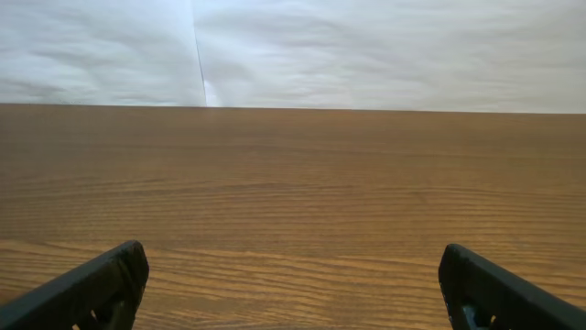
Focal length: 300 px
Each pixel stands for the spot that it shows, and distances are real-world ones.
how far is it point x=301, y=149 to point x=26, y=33 I'd say 59.0 cm.
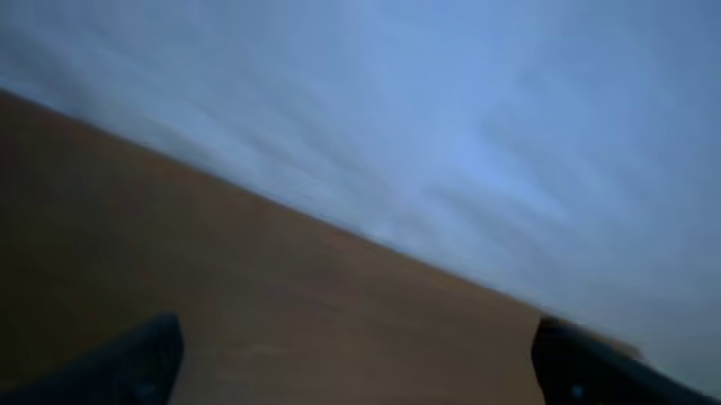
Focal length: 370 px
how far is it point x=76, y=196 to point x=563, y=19 I'd say 64.8 cm.
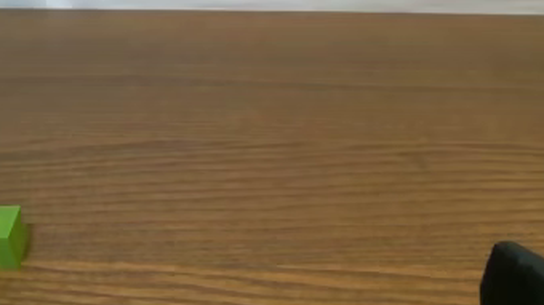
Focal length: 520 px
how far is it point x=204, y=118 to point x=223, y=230 I'd say 12.5 cm.
